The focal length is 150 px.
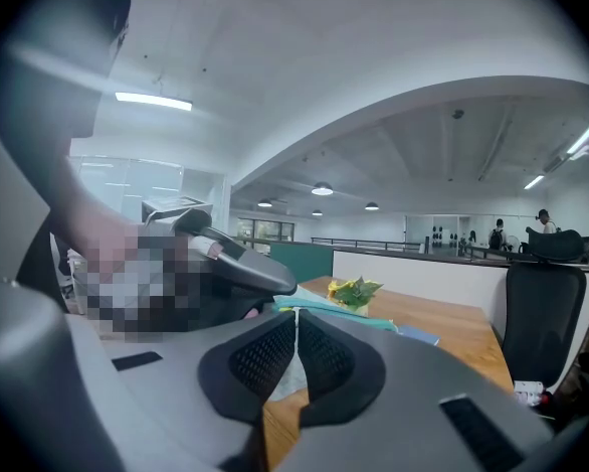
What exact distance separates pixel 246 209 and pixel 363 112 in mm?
4985

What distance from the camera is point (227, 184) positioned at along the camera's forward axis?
3122 mm

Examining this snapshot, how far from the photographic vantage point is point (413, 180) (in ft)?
13.698

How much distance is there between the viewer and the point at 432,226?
4.209m

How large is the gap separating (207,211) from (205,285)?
0.248ft

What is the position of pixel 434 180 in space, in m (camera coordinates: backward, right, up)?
(-3.667, 4.545, 1.801)

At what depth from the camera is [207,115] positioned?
85.17 inches

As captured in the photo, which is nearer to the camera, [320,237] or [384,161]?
[384,161]

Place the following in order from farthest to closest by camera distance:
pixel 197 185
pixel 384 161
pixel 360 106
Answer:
1. pixel 384 161
2. pixel 197 185
3. pixel 360 106

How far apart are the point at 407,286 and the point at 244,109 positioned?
3.324m

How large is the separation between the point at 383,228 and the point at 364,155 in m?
2.828

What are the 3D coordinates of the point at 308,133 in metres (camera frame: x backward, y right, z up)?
(-1.465, 0.144, 1.123)

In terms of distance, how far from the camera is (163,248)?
3.85 inches

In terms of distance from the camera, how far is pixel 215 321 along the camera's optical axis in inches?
4.48

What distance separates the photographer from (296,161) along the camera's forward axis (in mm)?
3830

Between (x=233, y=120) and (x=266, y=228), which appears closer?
(x=233, y=120)

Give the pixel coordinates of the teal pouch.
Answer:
(348, 317)

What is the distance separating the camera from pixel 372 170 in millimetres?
4115
